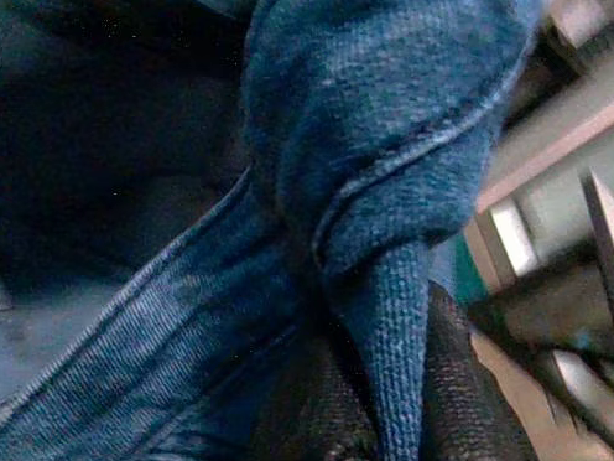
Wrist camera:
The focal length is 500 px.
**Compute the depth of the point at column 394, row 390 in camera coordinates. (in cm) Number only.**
6.1

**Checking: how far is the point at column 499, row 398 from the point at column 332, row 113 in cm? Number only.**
4.3

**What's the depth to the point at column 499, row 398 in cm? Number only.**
6.3

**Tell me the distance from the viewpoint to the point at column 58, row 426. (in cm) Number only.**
9.3

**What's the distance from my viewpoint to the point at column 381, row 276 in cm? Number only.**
6.3

